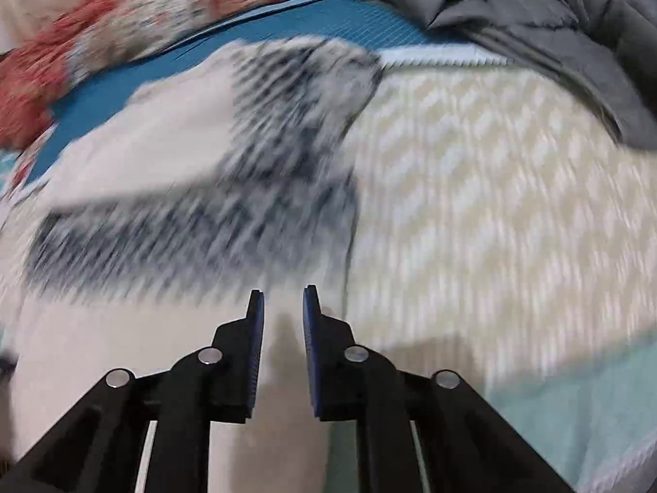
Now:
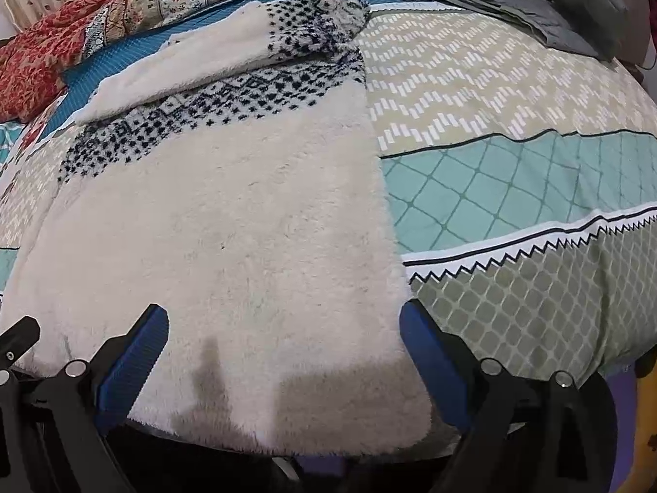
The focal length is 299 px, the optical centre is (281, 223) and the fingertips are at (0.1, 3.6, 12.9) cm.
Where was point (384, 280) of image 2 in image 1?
out of view
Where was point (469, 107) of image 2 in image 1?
[495, 318]
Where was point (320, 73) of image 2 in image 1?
[289, 218]
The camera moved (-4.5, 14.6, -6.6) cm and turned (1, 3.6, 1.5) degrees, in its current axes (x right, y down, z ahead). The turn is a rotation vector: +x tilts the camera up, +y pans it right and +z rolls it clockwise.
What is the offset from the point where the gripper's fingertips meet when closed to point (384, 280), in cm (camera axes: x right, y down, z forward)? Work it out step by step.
Same point in image 1: out of view, so can't triangulate
Depth ≈ 13.3 cm
Right of the camera ≈ 4.9 cm
Down from the camera ≈ 2.7 cm
From the fingertips = (right, down, depth) - fingertips = (4.9, 2.7, 13.3) - (0.1, 3.6, 12.9) = (4.8, -0.9, 0.4) cm
Would closing now pinch that exact spot? maybe
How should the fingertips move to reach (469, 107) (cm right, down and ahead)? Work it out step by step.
Same point in image 1: (495, 318)
Lens distortion: too large to triangulate
Depth ≈ 19.7 cm
Right of the camera ≈ 15.4 cm
Down from the camera ≈ -9.5 cm
From the fingertips = (right, down, depth) - fingertips = (15.4, -9.5, 19.7) - (0.1, 3.6, 12.9) = (15.3, -13.1, 6.8) cm
Would closing now pinch that exact spot? no
